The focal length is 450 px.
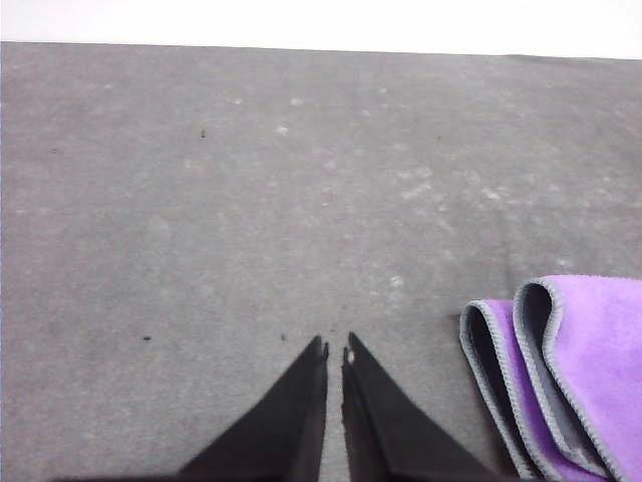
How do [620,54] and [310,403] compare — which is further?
[620,54]

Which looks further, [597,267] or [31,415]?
[597,267]

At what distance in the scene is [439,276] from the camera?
0.31 m

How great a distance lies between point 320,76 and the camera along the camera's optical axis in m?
0.60

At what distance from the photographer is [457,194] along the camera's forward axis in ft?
1.29

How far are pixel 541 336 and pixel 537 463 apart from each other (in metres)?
0.06

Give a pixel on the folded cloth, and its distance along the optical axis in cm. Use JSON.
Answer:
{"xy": [572, 373], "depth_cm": 22.3}

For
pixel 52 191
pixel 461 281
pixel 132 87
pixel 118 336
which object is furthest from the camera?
pixel 132 87

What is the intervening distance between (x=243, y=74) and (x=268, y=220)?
12.50 inches

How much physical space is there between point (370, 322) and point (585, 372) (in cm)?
11.3

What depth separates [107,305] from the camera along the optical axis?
10.57 inches

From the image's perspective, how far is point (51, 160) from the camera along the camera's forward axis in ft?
1.28

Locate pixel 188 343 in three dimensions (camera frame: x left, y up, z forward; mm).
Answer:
(80, -57, 250)

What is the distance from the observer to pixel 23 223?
0.32 meters

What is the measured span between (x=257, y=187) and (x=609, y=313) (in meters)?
0.26

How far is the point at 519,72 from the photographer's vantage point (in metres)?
0.67

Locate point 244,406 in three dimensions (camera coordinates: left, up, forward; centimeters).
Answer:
(4.4, -8.1, 22.4)

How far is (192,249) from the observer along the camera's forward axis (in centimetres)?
31.3
